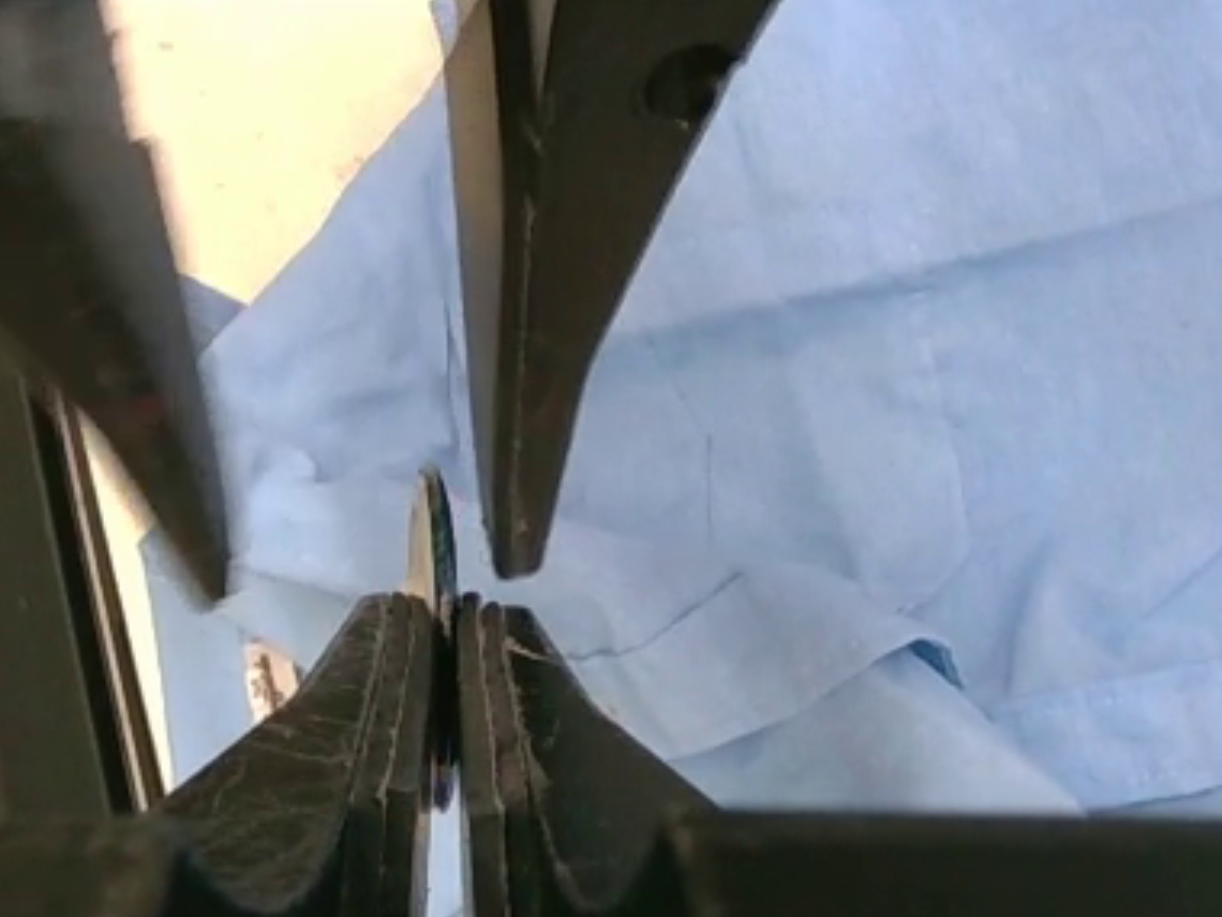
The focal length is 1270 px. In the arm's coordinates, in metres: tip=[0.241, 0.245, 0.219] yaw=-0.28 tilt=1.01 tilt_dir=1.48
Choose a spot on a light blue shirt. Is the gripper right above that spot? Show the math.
Light blue shirt: pixel (1030, 452)
Going straight down, the gripper lands at: (431, 582)
Error right in the picture ~ 0.098 m
Error up in the picture ~ 0.032 m
Picture right, in the arm's axes = (cos(yaw), sin(yaw)) = (cos(-0.28), sin(-0.28)) = (0.961, -0.276)
Picture up, in the arm's axes = (-sin(yaw), cos(yaw)) = (0.276, 0.961)
Move = error right * picture right + error up * picture up = 0.098 * (0.961, -0.276) + 0.032 * (0.276, 0.961) = (0.103, 0.004) m
New position = tip + move = (0.241, 0.245) + (0.103, 0.004) = (0.344, 0.249) m
Distance to move = sqrt(0.103**2 + 0.004**2) = 0.103 m
Lined up (within 0.02 m)? 0.103 >= 0.02, so no
